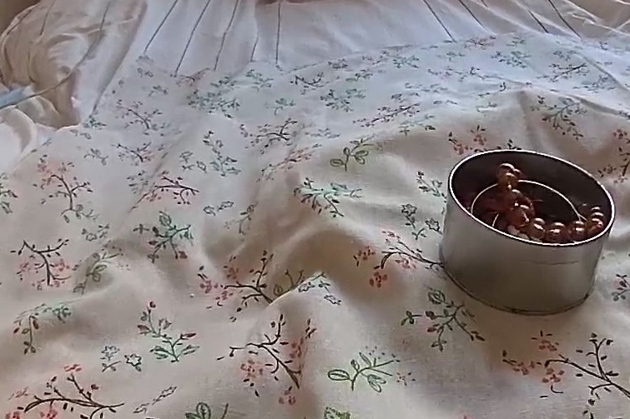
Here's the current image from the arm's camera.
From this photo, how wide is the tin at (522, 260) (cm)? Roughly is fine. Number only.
9
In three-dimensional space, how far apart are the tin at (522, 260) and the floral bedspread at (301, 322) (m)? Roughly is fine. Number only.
0.12
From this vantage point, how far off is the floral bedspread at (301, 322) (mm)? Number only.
257
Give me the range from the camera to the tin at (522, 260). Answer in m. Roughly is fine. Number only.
0.25
